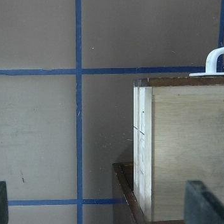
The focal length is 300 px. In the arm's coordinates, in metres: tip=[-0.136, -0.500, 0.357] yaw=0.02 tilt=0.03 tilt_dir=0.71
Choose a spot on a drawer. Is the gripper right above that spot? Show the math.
Drawer: pixel (209, 144)
Where the gripper would land: (80, 96)
Offset right in the image ≈ 0.168 m
Offset up in the image ≈ -0.050 m
Image right, in the arm's axes = (cos(yaw), sin(yaw)) = (cos(0.02), sin(0.02)) = (1.000, 0.020)
Image up, in the arm's axes = (-sin(yaw), cos(yaw)) = (-0.020, 1.000)
Move = offset right * image right + offset up * image up = 0.168 * (1.000, 0.020) + (-0.050) * (-0.020, 1.000) = (0.169, -0.047) m
New position = tip + move = (-0.136, -0.500) + (0.169, -0.047) = (0.033, -0.547) m
Distance to move = sqrt(0.169^2 + (-0.047)^2) = 0.175 m
Lined up (within 0.02 m)? 0.175 >= 0.02, so no
